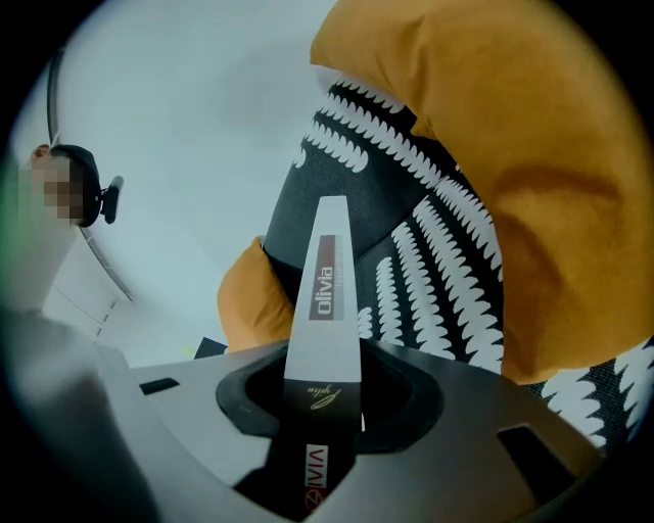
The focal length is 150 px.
> i need the depth for point (198, 312)
A) 1250 millimeters
B) 609 millimeters
A)
> i need the depth for point (378, 207)
A) 326 millimeters
B) 74 millimeters
C) 155 millimeters
A)
> how far between point (378, 207) and point (259, 130)
A) 3529 millimeters
B) 1652 millimeters
C) 773 millimeters
D) 362 millimeters
D)
> Camera distance of point (425, 346)?
A) 498 millimeters
B) 348 millimeters
C) 170 millimeters
D) 244 millimeters
C)
> depth from camera for point (455, 178)
A) 229 millimeters
B) 116 millimeters
C) 450 millimeters
D) 59 millimeters
A)
> What's the distance from my viewpoint to point (259, 130)?
A) 567 millimeters
B) 1059 millimeters
C) 303 millimeters
D) 162 millimeters
C)
